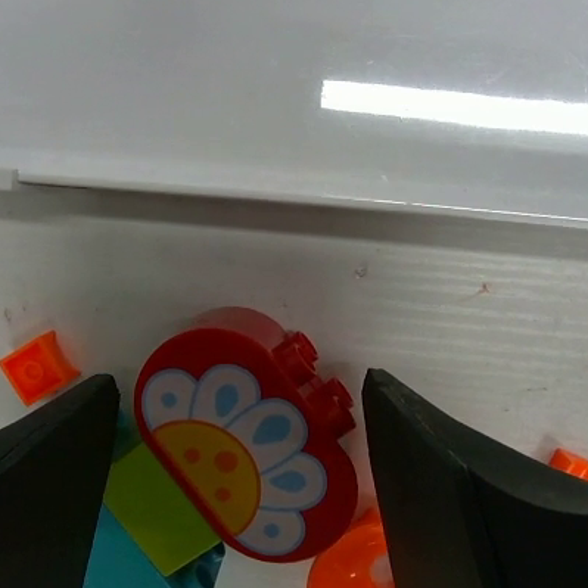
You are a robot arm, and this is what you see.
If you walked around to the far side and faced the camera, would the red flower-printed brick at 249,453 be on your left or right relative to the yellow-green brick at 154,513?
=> left
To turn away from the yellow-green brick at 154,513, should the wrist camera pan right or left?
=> right
